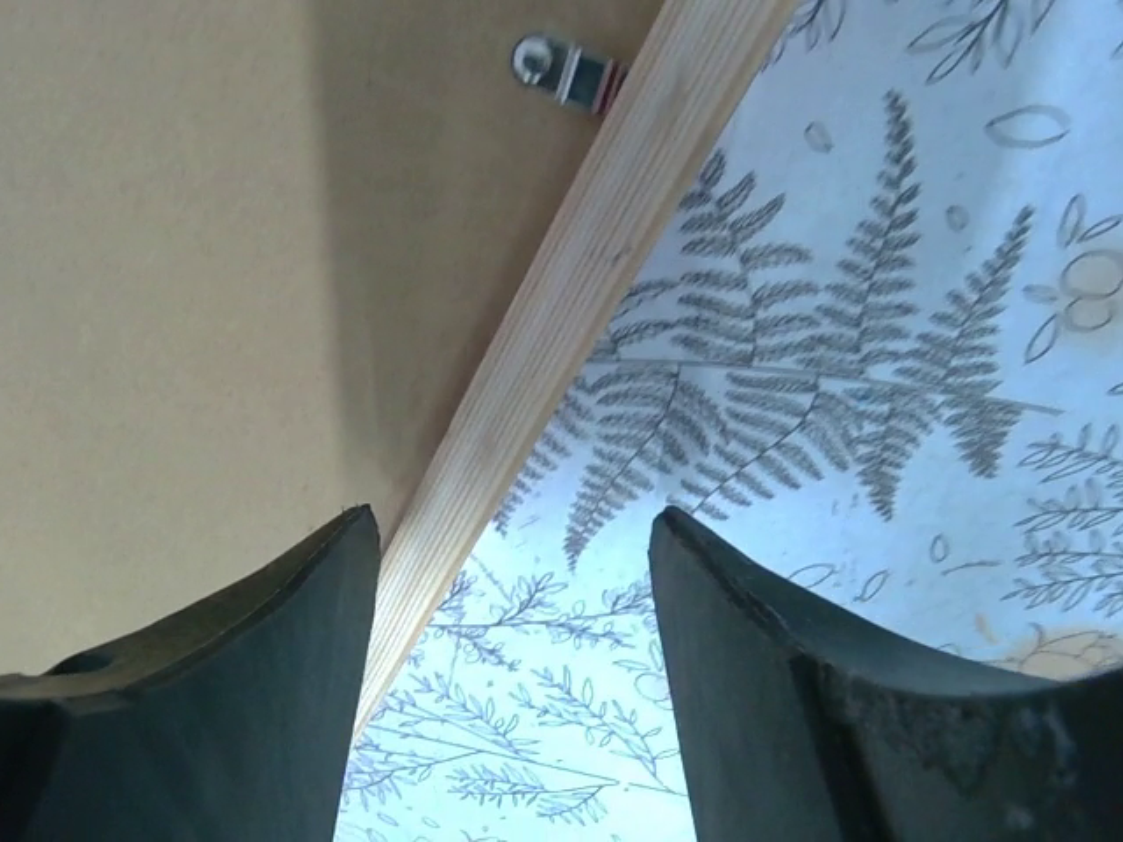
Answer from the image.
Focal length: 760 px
the small metal clip at (578, 78) longest dimension: 0.7 inches
straight-line distance the small metal clip at (578, 78) to the brown board at (155, 223): 3.2 inches
